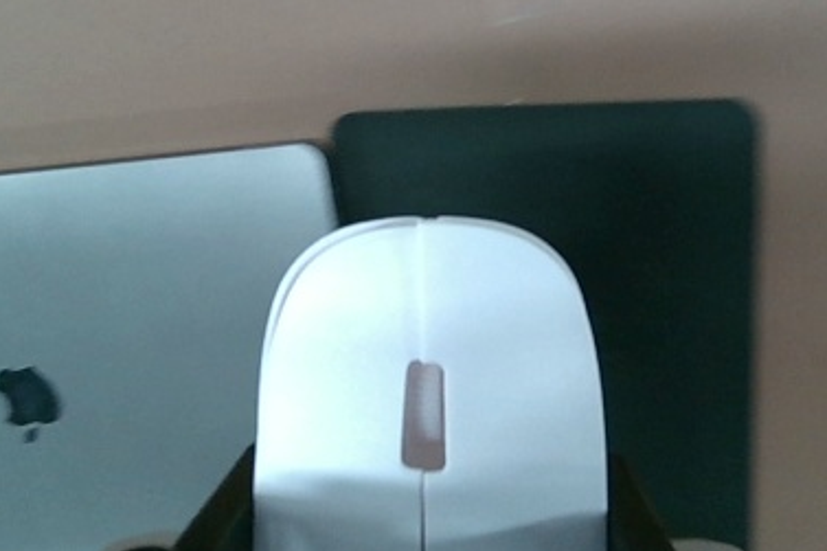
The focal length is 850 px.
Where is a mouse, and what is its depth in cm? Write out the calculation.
Location: (428, 486)
Edge pixels: (257, 451), (604, 451)
Size in the image = 604 - 257 = 347 px
True size ≈ 5.8 cm
Depth = focal length * true size / size in the image = 850 * 5.8 / 347 = 14.2 cm
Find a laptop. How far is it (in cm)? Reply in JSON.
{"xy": [20, 354], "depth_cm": 36.2}
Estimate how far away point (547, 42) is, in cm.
31.1
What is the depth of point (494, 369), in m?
0.143
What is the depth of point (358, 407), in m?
0.142
